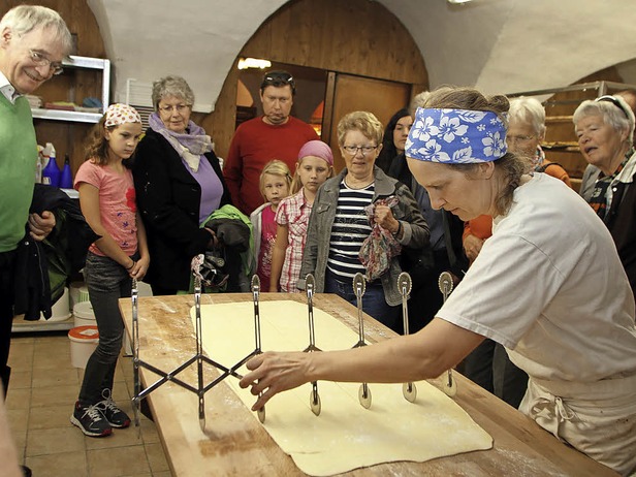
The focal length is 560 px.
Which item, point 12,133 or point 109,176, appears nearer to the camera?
point 12,133

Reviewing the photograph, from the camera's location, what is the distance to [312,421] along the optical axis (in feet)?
4.38

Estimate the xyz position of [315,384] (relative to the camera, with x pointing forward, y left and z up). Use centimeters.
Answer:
(136, 1, -36)

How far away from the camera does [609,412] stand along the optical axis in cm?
125

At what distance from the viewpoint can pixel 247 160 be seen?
3.44 metres

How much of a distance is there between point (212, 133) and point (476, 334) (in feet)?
12.9

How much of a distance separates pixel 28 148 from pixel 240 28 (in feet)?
8.38

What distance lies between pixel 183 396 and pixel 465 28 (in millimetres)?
4211

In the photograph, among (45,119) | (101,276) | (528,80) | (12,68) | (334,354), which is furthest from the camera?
(528,80)

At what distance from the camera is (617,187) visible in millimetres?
2320

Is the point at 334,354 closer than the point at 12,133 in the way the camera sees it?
Yes

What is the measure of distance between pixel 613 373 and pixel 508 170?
496 mm

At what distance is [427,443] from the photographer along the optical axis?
1.26 metres

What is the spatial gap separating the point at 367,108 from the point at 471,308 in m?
4.44

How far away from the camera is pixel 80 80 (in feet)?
14.2

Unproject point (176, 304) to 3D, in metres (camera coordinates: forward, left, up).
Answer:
(2.20, 0.56, -0.26)

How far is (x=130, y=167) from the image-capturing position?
108 inches

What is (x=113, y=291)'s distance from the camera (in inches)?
104

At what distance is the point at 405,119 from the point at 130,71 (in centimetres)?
212

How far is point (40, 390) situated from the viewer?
10.6ft

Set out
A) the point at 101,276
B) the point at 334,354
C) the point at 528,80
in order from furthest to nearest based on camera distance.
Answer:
the point at 528,80 > the point at 101,276 > the point at 334,354

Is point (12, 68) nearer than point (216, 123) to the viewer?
Yes

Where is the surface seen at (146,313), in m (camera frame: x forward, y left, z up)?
(2.05, 0.63, -0.28)
